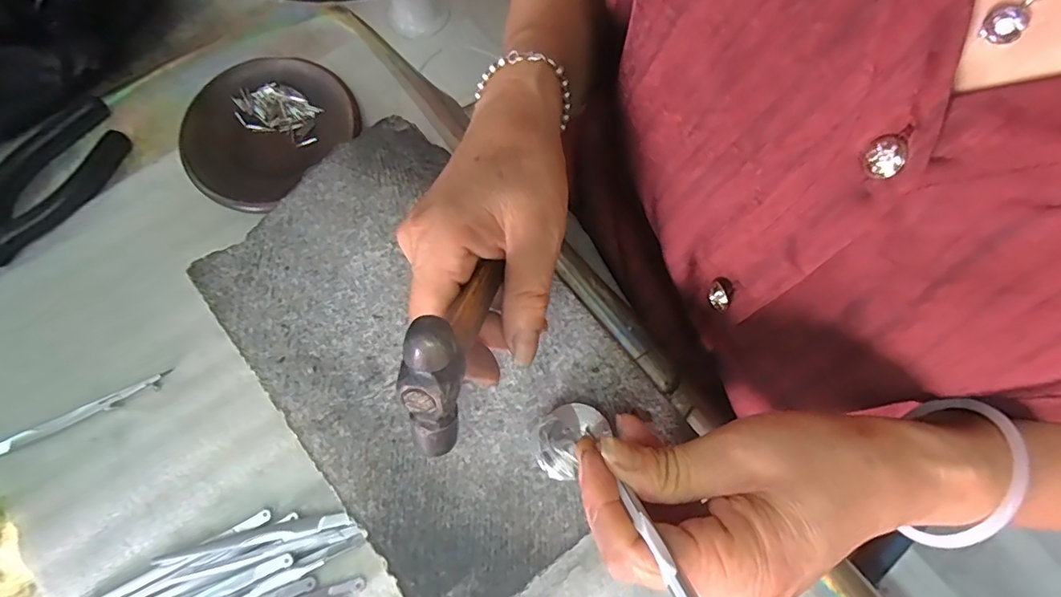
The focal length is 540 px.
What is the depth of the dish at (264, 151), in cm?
36.2
